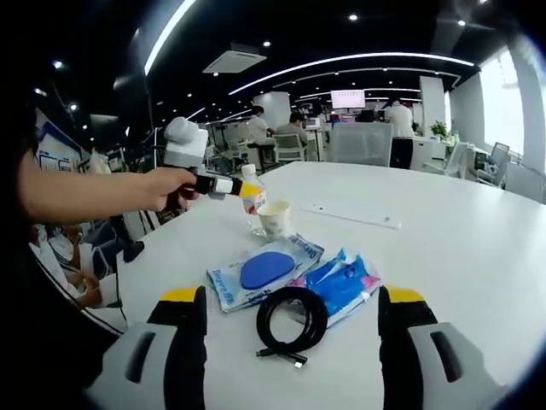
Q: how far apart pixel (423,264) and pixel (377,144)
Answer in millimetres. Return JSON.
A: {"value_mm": 900}
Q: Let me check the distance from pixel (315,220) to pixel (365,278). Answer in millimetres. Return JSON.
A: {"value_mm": 247}
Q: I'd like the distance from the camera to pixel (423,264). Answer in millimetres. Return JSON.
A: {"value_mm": 283}
